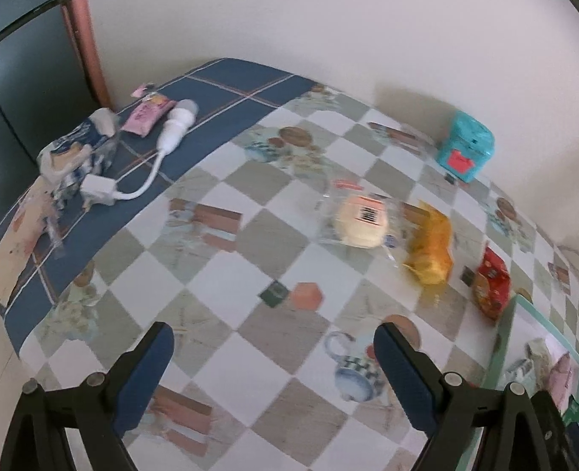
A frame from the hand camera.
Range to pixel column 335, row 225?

roughly 26 cm

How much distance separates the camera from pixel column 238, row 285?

roughly 25 cm

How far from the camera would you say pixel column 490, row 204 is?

roughly 35 cm

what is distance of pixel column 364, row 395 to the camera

roughly 20 cm

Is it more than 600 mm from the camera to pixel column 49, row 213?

no

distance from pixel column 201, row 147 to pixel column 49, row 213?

roughly 24 cm

